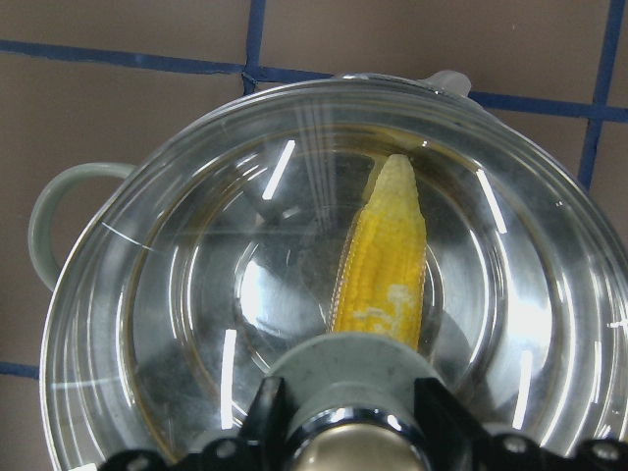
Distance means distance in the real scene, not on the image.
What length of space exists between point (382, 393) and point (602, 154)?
27.4 cm

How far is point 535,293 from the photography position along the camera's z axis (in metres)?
0.23

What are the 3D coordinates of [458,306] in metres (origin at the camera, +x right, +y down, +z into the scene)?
(0.087, 0.043, 0.277)

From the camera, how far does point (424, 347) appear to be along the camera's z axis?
28.8cm

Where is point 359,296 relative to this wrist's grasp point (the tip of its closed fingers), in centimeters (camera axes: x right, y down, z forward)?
(1.1, -2.5, 8.4)

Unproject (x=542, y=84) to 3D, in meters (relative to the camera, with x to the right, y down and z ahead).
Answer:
(0.155, -0.103, 0.312)

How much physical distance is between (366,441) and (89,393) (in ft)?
0.46

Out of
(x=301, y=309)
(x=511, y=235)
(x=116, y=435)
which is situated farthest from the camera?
(x=301, y=309)

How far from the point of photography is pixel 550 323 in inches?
8.76

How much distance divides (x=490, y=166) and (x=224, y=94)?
19.4cm

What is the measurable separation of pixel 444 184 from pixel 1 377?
14.07 inches

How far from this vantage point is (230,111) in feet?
0.61

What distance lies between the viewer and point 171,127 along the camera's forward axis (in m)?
0.32

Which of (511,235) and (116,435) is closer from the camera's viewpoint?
(116,435)

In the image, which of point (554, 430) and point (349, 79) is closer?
point (349, 79)

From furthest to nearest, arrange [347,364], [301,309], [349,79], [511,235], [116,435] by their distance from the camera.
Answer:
[301,309], [511,235], [116,435], [349,79], [347,364]

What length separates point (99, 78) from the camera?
0.32 meters

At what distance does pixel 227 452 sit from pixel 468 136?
0.512ft

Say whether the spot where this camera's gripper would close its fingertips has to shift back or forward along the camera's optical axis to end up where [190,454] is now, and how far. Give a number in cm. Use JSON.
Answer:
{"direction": "back", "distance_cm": 4.8}

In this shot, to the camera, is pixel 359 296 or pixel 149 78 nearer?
pixel 359 296

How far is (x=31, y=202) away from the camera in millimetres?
333

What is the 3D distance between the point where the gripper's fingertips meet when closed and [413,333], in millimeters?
99

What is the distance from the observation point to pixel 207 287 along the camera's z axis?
27.8cm

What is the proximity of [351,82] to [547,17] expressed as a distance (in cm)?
20.3

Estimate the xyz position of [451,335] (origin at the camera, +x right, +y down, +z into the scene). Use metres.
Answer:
(0.084, 0.061, 0.281)

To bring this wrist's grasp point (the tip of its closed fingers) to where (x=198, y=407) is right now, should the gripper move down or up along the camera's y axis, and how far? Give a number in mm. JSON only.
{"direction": "down", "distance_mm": 39}

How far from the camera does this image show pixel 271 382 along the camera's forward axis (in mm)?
148
